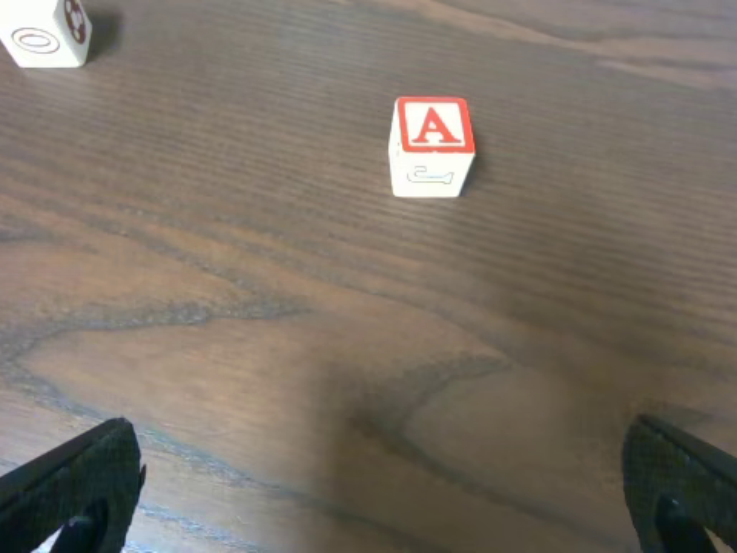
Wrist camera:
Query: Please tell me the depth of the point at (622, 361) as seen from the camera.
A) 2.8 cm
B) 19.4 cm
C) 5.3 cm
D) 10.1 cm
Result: B) 19.4 cm
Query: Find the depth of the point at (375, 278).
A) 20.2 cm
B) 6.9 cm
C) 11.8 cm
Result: A) 20.2 cm
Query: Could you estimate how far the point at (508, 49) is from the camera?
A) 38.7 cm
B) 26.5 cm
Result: B) 26.5 cm
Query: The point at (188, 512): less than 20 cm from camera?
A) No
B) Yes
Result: B) Yes
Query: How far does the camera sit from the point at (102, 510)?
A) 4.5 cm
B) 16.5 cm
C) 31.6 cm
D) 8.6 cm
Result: D) 8.6 cm
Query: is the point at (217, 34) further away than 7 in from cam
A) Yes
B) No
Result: A) Yes
